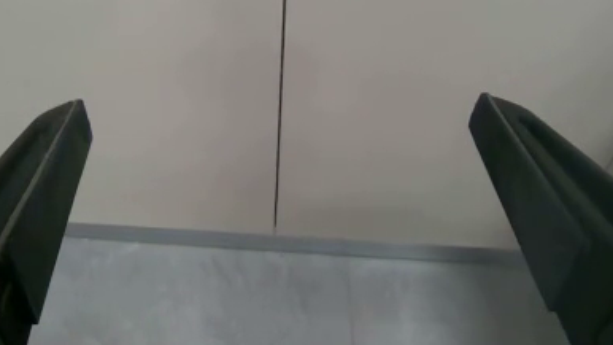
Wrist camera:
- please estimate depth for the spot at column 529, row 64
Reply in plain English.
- The estimated depth of the spot at column 529, row 64 from the camera is 52.2 centimetres.
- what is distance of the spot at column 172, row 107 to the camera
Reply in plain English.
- The estimated depth of the spot at column 172, row 107 from the camera is 55.1 centimetres.
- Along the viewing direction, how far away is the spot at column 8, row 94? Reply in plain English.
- The spot at column 8, row 94 has a depth from the camera of 53.6 centimetres.
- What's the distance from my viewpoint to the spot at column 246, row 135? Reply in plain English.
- Measured from the camera, the spot at column 246, row 135 is 58.4 centimetres away.
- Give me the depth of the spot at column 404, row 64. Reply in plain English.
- The spot at column 404, row 64 sits 51.7 centimetres from the camera.
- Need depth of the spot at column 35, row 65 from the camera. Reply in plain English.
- The camera sees the spot at column 35, row 65 at a depth of 50.9 centimetres.
